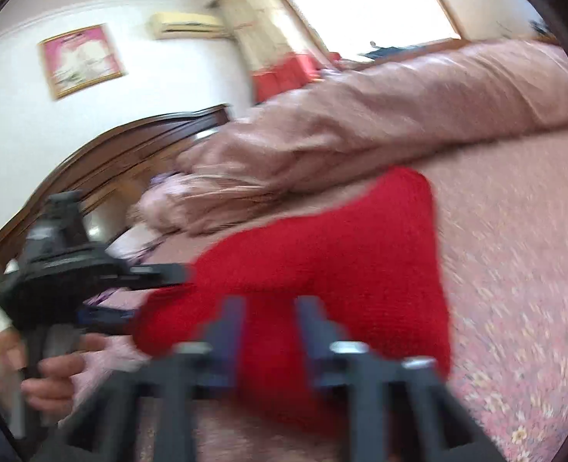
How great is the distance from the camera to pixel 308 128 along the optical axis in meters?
0.38

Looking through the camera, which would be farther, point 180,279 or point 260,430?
point 180,279

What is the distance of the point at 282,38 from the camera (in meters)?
1.76

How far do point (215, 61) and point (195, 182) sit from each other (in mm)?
2093

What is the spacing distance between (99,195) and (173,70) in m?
1.25

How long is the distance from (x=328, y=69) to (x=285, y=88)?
1.616 ft

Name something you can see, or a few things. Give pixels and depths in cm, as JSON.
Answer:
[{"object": "dark wooden headboard", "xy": [115, 148], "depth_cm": 108.4}]

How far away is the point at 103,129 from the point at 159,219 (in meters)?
0.93

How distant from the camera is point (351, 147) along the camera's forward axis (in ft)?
1.17

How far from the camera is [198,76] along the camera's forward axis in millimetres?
1679

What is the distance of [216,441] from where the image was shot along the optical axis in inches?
4.36

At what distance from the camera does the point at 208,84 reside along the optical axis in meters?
1.77

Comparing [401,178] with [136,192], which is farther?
[136,192]

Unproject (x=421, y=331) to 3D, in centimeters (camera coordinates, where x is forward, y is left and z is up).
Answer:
(8.9, -6.5, -4.5)

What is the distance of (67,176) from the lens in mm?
835

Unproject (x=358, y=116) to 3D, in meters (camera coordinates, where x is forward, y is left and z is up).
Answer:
(0.334, -0.122, 0.182)

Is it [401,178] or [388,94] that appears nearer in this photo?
[401,178]

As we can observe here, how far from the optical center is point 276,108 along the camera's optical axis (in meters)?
0.47
